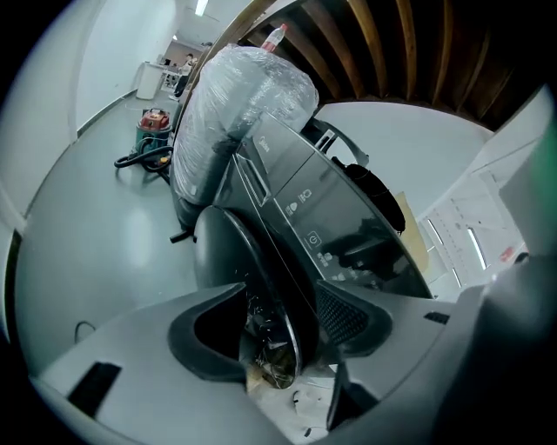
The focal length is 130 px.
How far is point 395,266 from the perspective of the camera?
96 millimetres

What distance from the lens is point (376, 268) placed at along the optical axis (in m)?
0.11

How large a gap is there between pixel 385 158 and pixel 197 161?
1.60 meters

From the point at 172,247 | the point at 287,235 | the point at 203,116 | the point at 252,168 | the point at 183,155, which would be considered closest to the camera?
the point at 287,235

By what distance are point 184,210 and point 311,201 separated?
817mm

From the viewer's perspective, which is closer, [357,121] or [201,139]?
[201,139]

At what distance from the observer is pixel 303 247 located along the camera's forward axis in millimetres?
164

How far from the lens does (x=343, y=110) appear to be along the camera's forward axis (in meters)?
1.22

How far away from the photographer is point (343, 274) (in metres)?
0.13

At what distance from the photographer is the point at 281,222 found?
0.19 meters

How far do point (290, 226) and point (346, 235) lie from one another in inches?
2.94

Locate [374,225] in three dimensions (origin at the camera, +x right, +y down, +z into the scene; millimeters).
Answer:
(94, 6, 113)

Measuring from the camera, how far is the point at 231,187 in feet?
0.97

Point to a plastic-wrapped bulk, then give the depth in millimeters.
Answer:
(234, 104), 410 millimeters

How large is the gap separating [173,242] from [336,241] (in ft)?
3.02

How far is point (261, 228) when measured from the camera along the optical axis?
0.22 m

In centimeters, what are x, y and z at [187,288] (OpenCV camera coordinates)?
(-50.8, 38.6, 59.2)

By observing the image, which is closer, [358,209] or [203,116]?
[358,209]

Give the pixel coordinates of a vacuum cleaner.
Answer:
(155,130)
